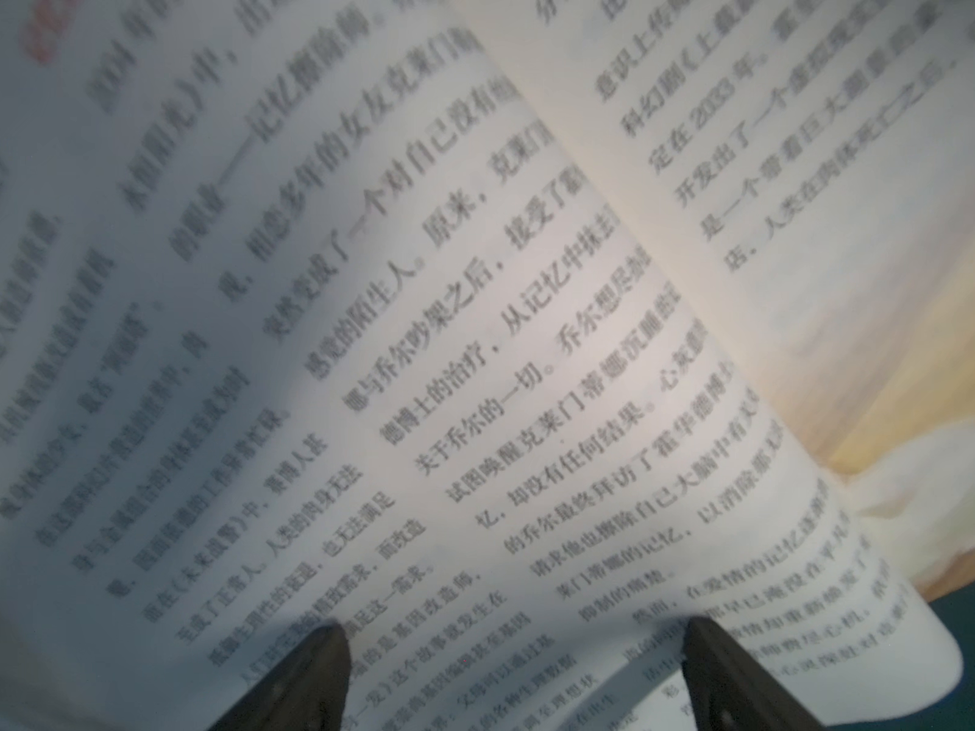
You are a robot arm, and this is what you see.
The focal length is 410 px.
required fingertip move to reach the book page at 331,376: Left by 1.3 in, then up by 2.2 in, then forward by 0.0 in.
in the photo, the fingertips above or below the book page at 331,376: Below.
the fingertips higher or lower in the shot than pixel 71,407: Lower.
